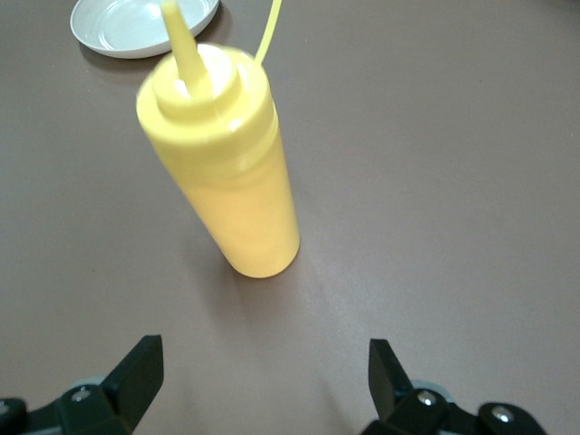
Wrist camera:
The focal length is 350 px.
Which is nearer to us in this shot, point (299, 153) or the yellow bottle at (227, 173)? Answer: Looks like the yellow bottle at (227, 173).
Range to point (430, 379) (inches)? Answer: Approximately 9.3 in.
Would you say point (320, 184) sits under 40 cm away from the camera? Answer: Yep.
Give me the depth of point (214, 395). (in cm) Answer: Depth: 24.7 cm.
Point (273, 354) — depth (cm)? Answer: I'd estimate 25.5 cm.
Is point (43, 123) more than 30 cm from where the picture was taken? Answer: Yep.
